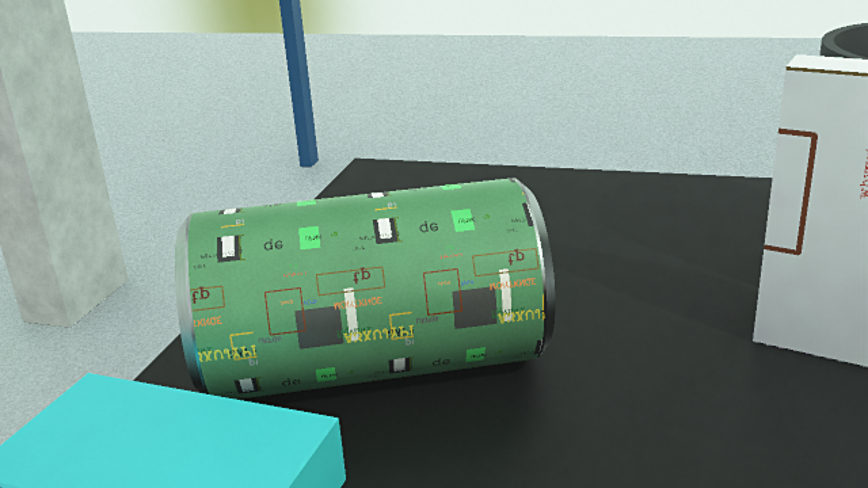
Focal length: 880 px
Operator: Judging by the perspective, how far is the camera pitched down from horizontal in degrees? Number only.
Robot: 26
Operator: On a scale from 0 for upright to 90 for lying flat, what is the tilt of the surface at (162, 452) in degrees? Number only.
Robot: 90
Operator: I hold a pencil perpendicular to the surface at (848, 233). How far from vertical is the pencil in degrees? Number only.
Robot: 90
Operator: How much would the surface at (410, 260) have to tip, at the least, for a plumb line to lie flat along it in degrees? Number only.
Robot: 41
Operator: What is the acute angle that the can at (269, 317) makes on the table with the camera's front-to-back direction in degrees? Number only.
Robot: 82
